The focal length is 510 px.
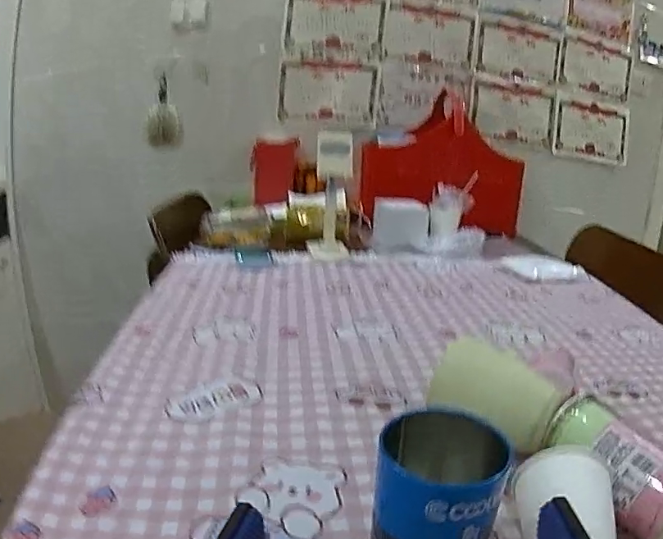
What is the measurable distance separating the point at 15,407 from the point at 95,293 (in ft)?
1.479

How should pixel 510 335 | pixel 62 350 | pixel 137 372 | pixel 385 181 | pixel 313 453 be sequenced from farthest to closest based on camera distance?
pixel 62 350, pixel 385 181, pixel 510 335, pixel 137 372, pixel 313 453

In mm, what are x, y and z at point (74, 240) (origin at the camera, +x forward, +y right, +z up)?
(1422, -789, 123)

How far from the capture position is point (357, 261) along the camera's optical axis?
0.951m

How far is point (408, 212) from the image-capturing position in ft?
3.474

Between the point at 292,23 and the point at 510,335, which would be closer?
the point at 510,335

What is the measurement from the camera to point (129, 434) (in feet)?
1.339

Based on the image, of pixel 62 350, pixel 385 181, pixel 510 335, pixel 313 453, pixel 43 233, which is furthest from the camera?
pixel 62 350

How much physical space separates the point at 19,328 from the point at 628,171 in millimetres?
2056

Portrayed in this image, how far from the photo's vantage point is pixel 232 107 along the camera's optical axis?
53.76 inches

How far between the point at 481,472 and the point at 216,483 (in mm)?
208

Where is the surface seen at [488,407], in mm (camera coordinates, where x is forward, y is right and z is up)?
(389, 128, -111)

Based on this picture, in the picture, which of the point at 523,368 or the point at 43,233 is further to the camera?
the point at 43,233

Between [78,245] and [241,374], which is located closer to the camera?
[241,374]

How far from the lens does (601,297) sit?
845mm

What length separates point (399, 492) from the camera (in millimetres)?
213

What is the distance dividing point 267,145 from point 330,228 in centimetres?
41.2

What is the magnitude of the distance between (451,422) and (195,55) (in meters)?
1.346

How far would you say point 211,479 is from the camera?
1.173 feet

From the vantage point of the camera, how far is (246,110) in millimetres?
1370

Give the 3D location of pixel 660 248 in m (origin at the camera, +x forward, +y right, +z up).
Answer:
(2.239, 1.685, 0.190)

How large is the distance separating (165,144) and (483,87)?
3.025 ft

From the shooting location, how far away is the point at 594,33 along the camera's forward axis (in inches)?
52.77
